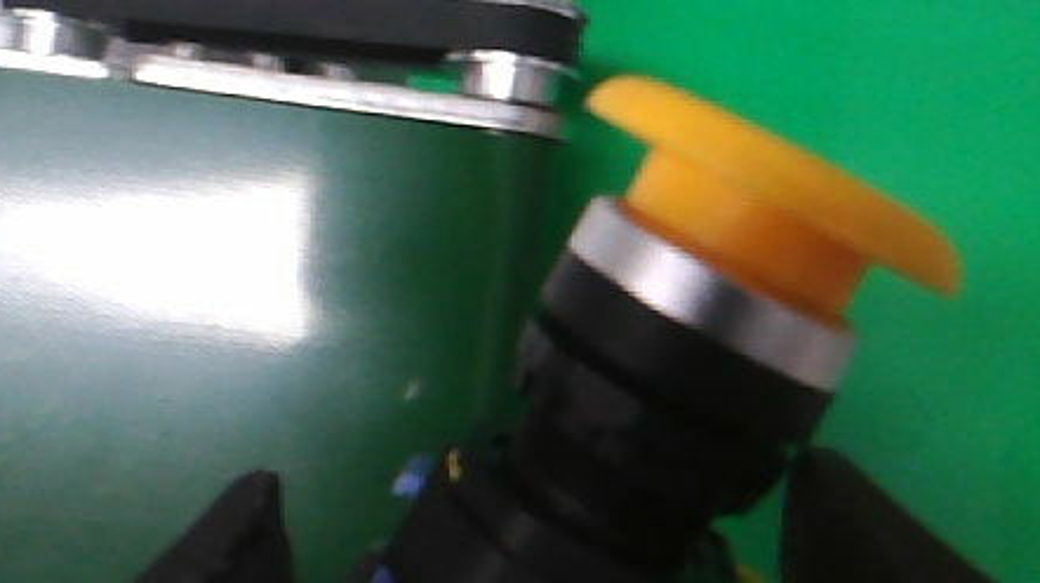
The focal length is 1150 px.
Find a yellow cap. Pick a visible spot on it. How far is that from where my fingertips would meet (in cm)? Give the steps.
Where the fingertips would meet: at (550, 551), depth ≈ 11.7 cm
Yellow cap: at (751, 203), depth ≈ 10.3 cm
Ahead = object depth - fingertip depth = 10.3 - 11.7 = -1.4 cm
Right of the fingertips ≈ 1.8 cm
Down from the fingertips ≈ -3.5 cm
Straight-line distance = √(ahead² + right² + down²) = √((-1.4)² + 1.8² + (-3.5)²) = 4.2 cm
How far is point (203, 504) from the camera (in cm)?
20.0
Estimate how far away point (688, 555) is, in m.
0.099
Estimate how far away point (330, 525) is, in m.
0.202
